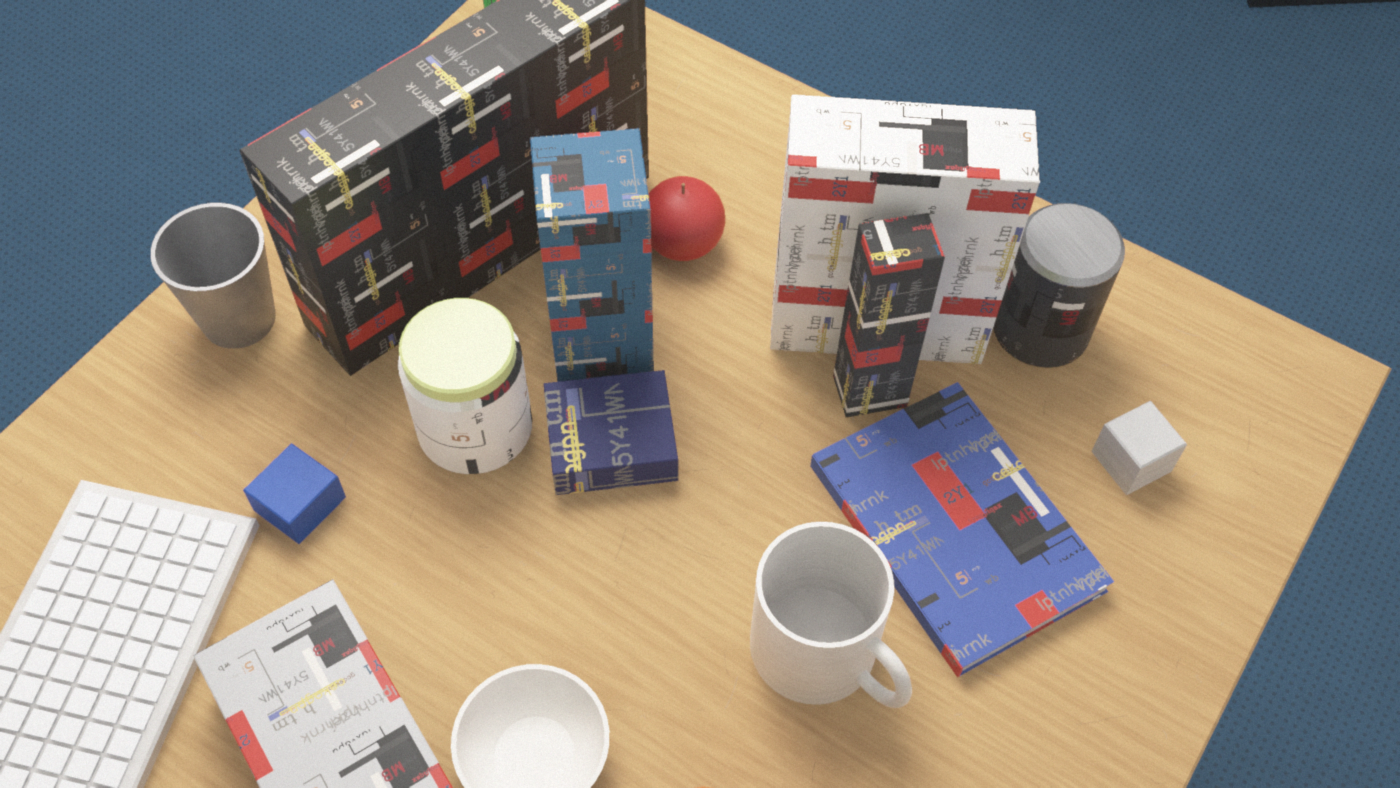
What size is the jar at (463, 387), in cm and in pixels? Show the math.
Actual span ~ 12.6 cm
Opposite edges: (449, 299), (478, 472)
Apparent span = sqrt((478 - 449)**2 + (472 - 299)**2) = 175 px
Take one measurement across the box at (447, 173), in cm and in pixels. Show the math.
Actual span ~ 30.2 cm
Opposite edges: (283, 269), (646, 59)
Apparent span = sqrt((646 - 283)**2 + (269 - 59)**2) = 419 px
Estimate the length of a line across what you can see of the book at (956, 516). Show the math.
Actual span ~ 18.5 cm
Opposite edges: (887, 417), (1036, 631)
Apparent span = sqrt((1036 - 887)**2 + (631 - 417)**2) = 261 px
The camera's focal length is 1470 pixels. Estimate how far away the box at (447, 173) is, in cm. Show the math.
Distance = focal length * actual span / apparent span = 1470 * 30.2 / 419 = 106.0 cm
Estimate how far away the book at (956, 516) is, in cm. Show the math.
Distance = focal length * actual span / apparent span = 1470 * 18.5 / 261 = 104.2 cm
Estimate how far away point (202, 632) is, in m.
0.965
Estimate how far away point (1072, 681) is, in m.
0.970
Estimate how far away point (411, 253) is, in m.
1.041
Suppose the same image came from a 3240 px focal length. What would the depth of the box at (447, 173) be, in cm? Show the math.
Distance = focal length * actual span / apparent span = 3240 * 30.2 / 419 = 233.5 cm
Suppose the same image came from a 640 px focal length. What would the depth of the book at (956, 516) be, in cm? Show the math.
Distance = focal length * actual span / apparent span = 640 * 18.5 / 261 = 45.4 cm
